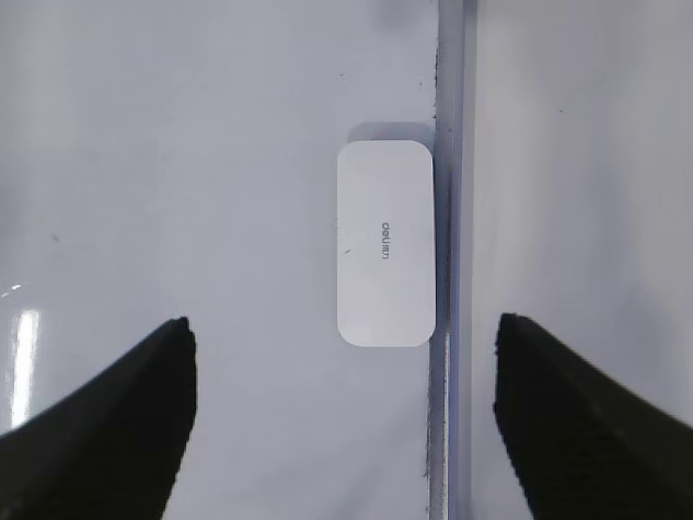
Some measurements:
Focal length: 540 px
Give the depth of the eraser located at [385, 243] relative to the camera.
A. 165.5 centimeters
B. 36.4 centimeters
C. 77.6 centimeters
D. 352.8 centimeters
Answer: B.
